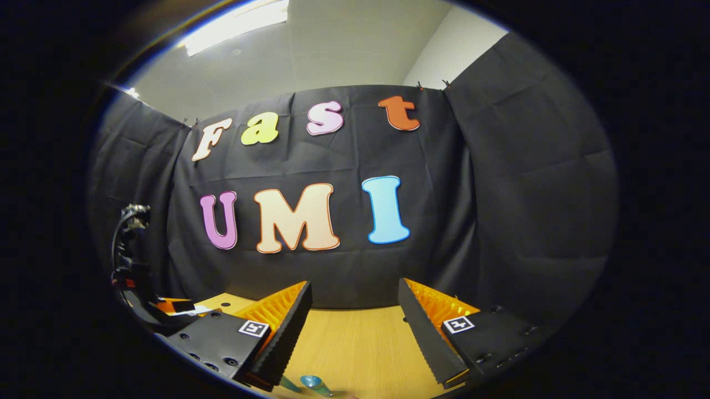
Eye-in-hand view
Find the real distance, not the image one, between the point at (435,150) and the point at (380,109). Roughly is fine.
Roughly 40 cm.
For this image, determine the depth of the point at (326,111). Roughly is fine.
About 86 cm from the camera.
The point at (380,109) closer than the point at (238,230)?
No.
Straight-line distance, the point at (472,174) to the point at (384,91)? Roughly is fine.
~75 cm
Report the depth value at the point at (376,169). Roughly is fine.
Looks like 80 cm.
